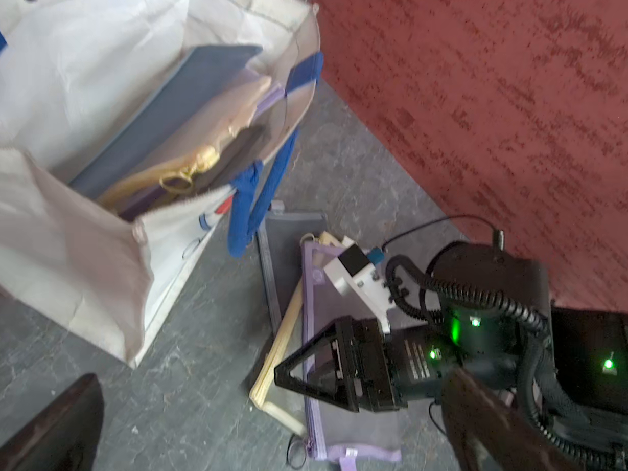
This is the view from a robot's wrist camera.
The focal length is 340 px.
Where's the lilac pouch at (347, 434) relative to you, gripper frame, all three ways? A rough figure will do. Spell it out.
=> right three inches, down twelve inches and forward seven inches
